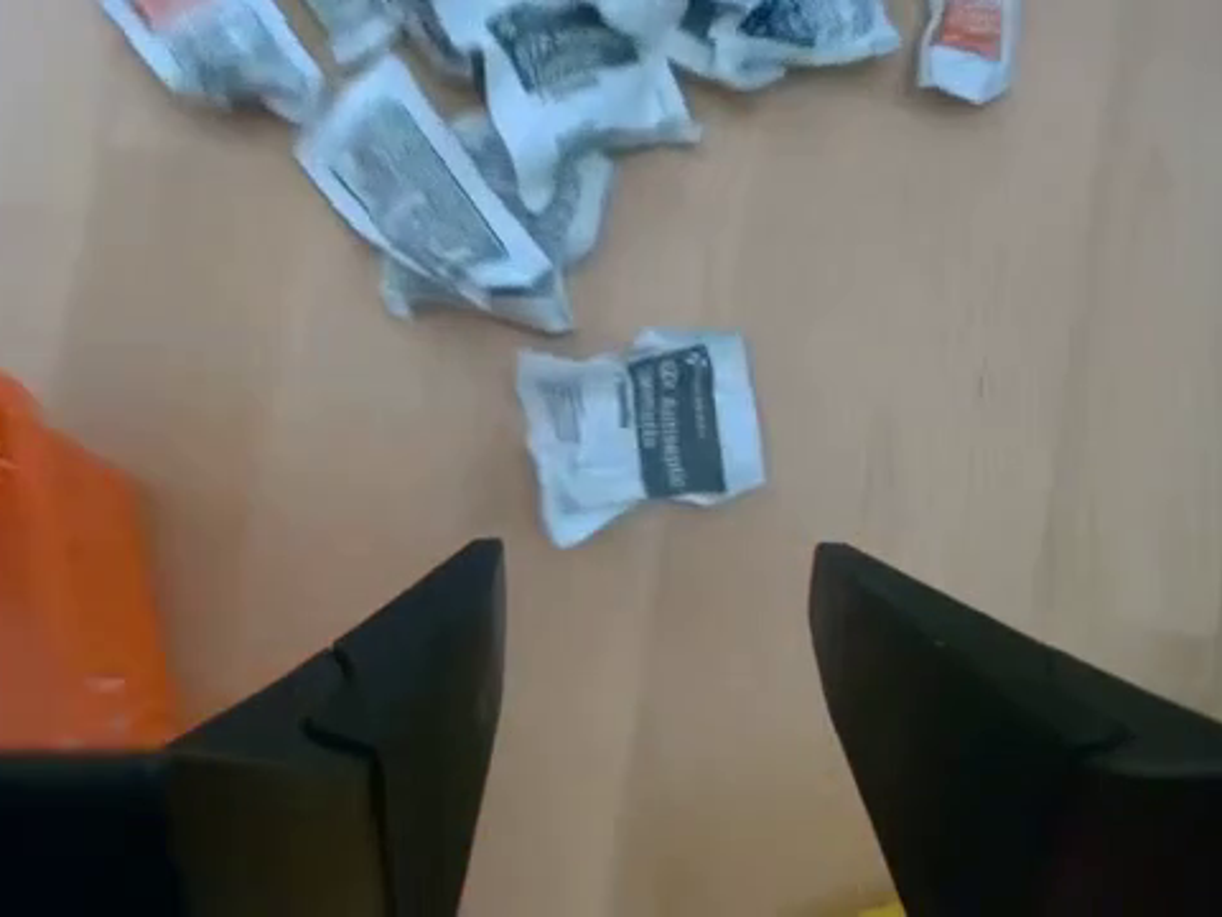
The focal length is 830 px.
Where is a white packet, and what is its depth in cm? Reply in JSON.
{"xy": [955, 59], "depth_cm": 19.5}
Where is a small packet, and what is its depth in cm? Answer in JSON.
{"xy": [642, 419], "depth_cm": 18.9}
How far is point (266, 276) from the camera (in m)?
0.185
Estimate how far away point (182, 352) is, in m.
0.183
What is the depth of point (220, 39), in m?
0.180
